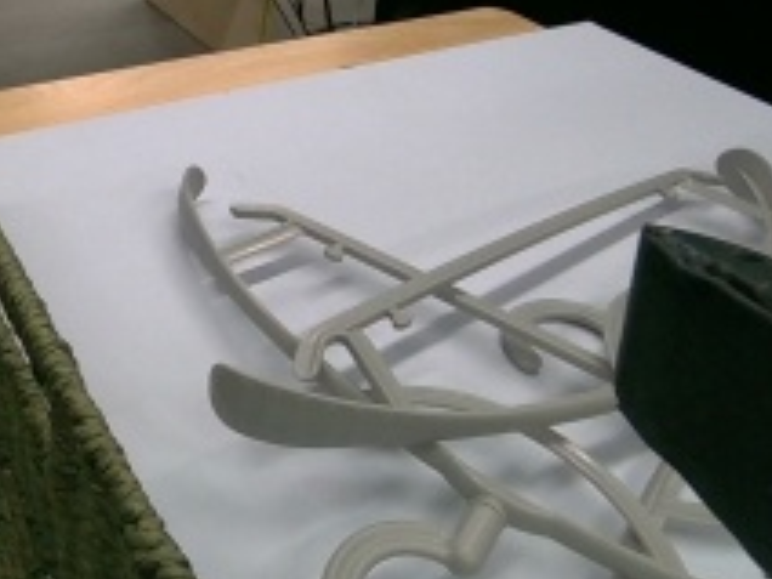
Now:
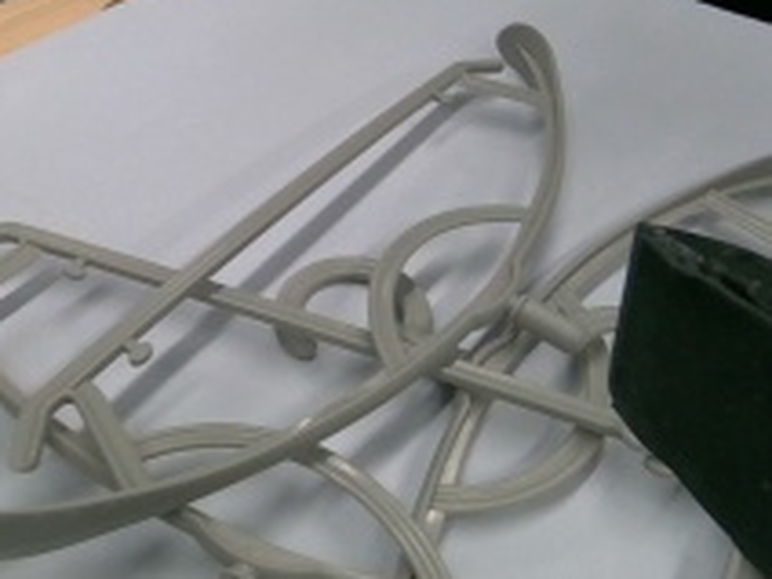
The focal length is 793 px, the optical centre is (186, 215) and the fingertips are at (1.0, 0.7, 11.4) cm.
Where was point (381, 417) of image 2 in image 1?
[609, 430]
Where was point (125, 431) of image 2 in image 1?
[392, 374]
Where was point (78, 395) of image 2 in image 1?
[351, 336]
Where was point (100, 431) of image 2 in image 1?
[372, 366]
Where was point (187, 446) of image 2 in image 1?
[435, 404]
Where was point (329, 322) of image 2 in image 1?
[562, 340]
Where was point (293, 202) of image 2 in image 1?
[527, 243]
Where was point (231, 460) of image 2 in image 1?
[483, 412]
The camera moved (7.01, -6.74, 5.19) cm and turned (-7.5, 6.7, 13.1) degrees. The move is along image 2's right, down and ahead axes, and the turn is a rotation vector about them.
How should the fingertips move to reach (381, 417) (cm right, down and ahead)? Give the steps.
Match in image 1: (609, 430)
Lens distortion: small
Corrected for the turn = (609, 430) rotated by (7.5, -6.7, -13.1) degrees = (514, 231)
Parallax in y = 231 - 417 = -186 px
Pixels from centre = 231 - 215 = 16 px
Depth = (focal length × move down - pixels from centre × move ahead) / parallax = (793 × (-6.74) - 16 × 5.19) / (-186) = (-5344.82 - 83.04) / (-186) = -5427.86 / (-186) = 29.2 cm
Right of the camera = (x - centre x) × depth / focal length = (381 - 186) × 29.2 / 793 = 7.2 cm
Down from the camera = (y - centre y) × depth / focal length = (417 - 215) × 29.2 / 793 = 7.4 cm
From the fingertips = (right, down, depth) - fingertips = (7.2, 7.4, 29.2) - (1.0, 0.7, 11.4) = (6.2, 6.7, 17.8) cm
Between the fingers? no
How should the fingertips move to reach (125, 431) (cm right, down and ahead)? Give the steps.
Match in image 1: (392, 374)
Lens distortion: small
Corrected for the turn = (392, 374) rotated by (7.5, -6.7, -13.1) degrees = (312, 228)
Parallax in y = 228 - 431 = -203 px
Pixels from centre = 228 - 215 = 13 px
Depth = (focal length × move down - pixels from centre × move ahead) / parallax = (793 × (-6.74) - 13 × 5.19) / (-203) = (-5344.82 - 67.47) / (-203) = -5412.29 / (-203) = 26.7 cm
Right of the camera = (x - centre x) × depth / focal length = (125 - 186) × 26.7 / 793 = -2.1 cm
Down from the camera = (y - centre y) × depth / focal length = (431 - 215) × 26.7 / 793 = 7.3 cm
From the fingertips = (right, down, depth) - fingertips = (-2.1, 7.3, 26.7) - (1.0, 0.7, 11.4) = (-3.1, 6.6, 15.3) cm
Between the fingers? no
